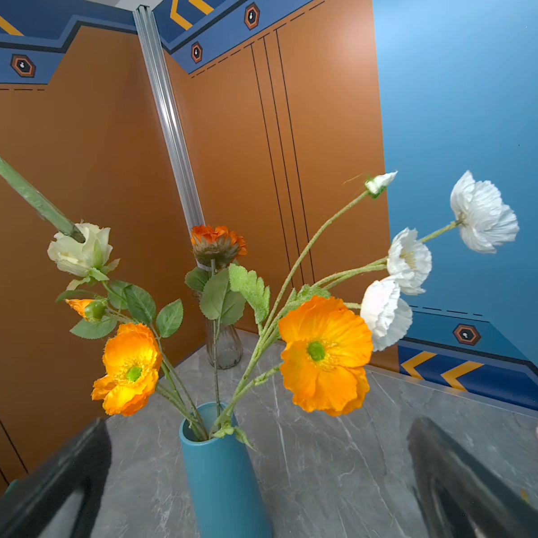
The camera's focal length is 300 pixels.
> In a NumPy image array indexed as img[row, col] with row 0 at the top, is the row index of the vase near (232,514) larger than that of the orange bloom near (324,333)?
yes
> Suppose a toss meant for the vase hit the orange bloom instead. Did it go wide to the left or right of the target, as seen by the camera?
right
> If the orange bloom were turned to face toward the vase, which way would it face in the image, right or left?
left
> Suppose the orange bloom were placed in the vase's spot. Would it appear smaller in the camera image than it does now?
yes
